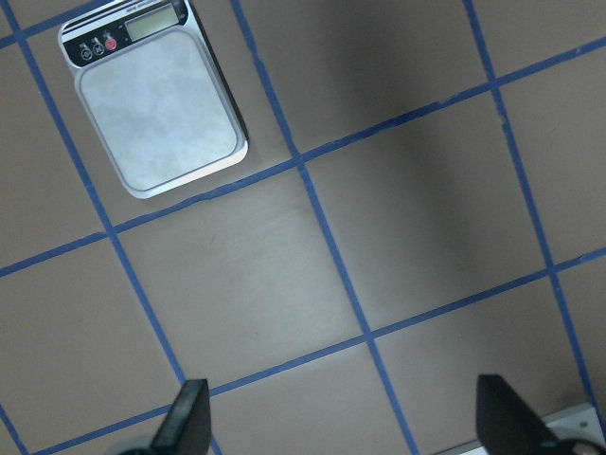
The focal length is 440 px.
Depth-wise, the spot at pixel <125, 332> or the spot at pixel <136, 18>: which comes first? the spot at pixel <136, 18>
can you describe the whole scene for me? a brownish-grey surface marked with a slanted grid of blue lines fills the view, and a digital scale with an empty light grey plate sits near the top left. two black gripper fingers poke in from the bottom edge. part of another pale object shows in the bottom right corner, and much of the surface is clear.
Would the point near <156, 105> be more than 90 centimetres from the camera in this shot? True or false? false
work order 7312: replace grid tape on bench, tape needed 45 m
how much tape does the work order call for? it calls for 45 m of tape.
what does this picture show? it's a view from above of a flat brownish-grey surface with a grid of blue lines, with a small digital scale sitting on it and dark gripper fingers at the bottom edge.
